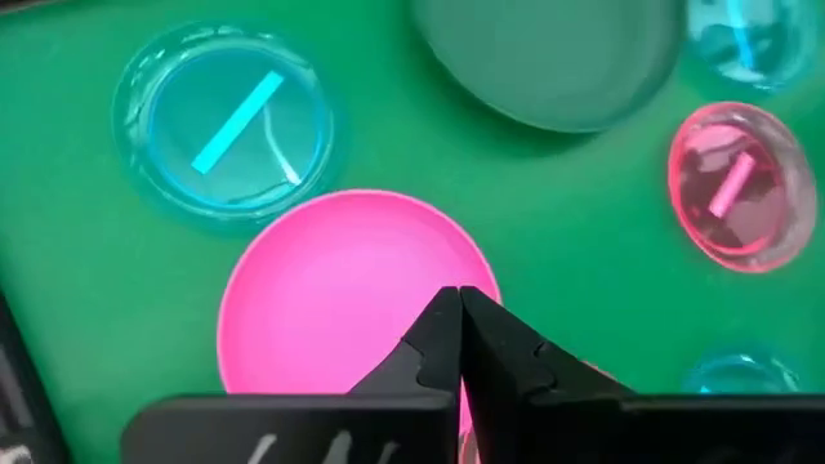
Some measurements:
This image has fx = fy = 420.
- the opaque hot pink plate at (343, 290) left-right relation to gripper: Left.
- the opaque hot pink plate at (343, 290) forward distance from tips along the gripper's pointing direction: 179 millimetres.
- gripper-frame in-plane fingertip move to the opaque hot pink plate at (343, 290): 64 millimetres left / 88 millimetres down.
